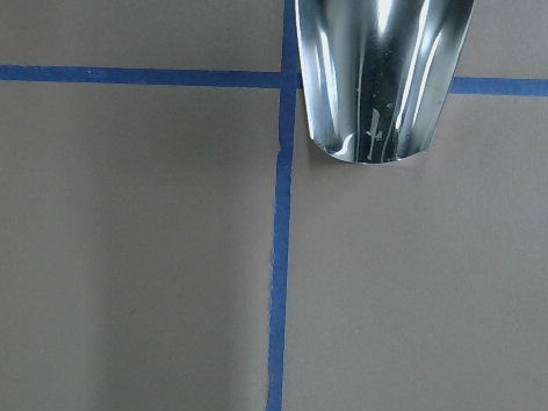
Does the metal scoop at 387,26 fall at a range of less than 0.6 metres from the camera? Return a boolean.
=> true
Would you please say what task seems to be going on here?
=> A shiny, scoop-like metal piece is over a surface marked with tape, but no clear task can be made out.
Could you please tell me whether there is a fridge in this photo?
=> No, there is no fridge in view.
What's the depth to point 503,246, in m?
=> 0.330 metres
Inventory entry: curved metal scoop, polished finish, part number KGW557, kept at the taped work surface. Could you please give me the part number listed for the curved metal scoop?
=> The part number listed for the scoop is KGW557.
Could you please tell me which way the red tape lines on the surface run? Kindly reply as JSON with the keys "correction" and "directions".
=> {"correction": "The tape lines are blue, not red.", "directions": ["across the photo", "up and down the photo"]}
